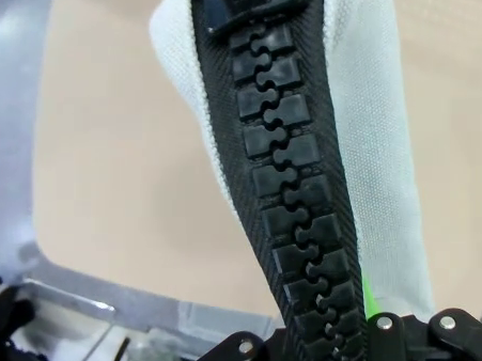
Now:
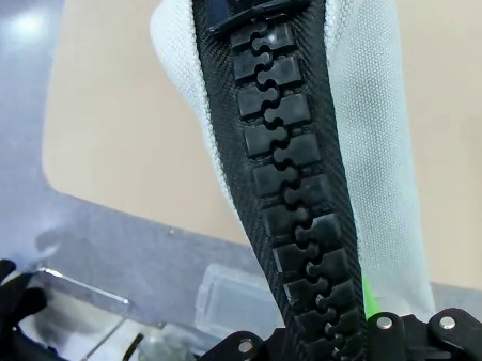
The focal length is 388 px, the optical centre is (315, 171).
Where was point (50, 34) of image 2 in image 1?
[21, 50]
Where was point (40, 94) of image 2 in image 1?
[14, 110]
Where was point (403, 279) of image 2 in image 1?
moved
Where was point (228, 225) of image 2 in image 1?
[215, 294]
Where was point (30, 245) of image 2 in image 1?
[13, 256]
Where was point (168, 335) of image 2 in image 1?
[154, 339]
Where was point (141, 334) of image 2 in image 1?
[128, 339]
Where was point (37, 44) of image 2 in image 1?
[9, 60]
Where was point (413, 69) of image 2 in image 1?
hidden
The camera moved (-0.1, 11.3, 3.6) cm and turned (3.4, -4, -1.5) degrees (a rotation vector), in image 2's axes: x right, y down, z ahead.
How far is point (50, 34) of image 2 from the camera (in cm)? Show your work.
Match in image 1: (21, 50)
Lens distortion: too large to triangulate
Depth by eye ≈ 121.2 cm
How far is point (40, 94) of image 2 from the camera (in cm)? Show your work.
Match in image 1: (14, 110)
Lens distortion: too large to triangulate
Depth by eye ≈ 126.0 cm
